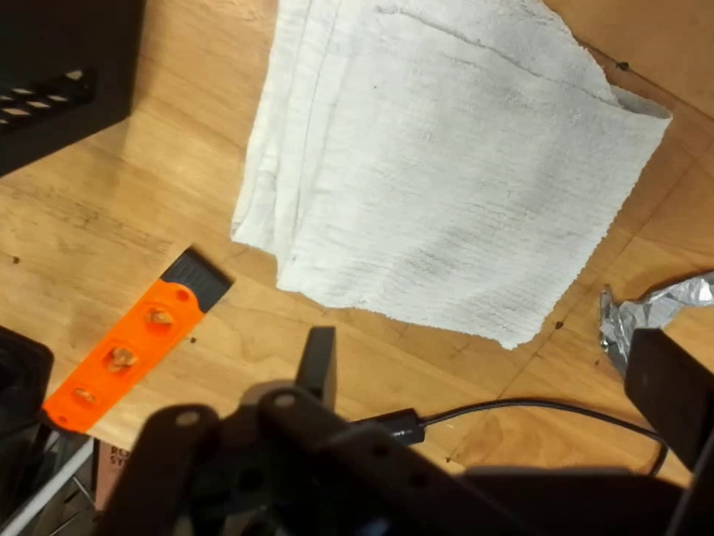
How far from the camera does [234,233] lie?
0.37 metres

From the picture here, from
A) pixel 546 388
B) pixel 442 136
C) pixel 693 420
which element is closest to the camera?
pixel 693 420

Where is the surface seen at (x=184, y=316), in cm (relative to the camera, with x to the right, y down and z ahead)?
(-12.6, 3.6, 40.6)

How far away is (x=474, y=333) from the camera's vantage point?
370 millimetres

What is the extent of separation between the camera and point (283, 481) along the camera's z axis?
0.12m

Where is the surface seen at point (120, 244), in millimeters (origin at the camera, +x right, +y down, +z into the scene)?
(-168, -17, 396)

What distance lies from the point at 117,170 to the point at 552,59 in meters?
0.28

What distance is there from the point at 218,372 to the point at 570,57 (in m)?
0.34

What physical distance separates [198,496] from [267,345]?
327mm

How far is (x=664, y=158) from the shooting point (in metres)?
0.31

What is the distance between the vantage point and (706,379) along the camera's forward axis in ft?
0.40

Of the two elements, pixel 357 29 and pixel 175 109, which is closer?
pixel 357 29

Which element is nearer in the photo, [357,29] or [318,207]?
[357,29]

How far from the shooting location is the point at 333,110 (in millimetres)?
323

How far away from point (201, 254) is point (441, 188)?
17.6cm

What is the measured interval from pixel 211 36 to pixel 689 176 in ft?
0.94

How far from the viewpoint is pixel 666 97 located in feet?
0.95

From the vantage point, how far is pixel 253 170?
353mm

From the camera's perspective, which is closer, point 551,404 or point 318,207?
point 318,207

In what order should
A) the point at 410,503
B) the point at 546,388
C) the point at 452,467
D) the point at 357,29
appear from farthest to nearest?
the point at 452,467
the point at 546,388
the point at 357,29
the point at 410,503

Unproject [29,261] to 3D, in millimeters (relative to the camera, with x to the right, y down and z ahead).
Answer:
(-242, -5, 416)

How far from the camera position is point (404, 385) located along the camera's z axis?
420 millimetres

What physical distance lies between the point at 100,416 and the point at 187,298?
14.3 cm
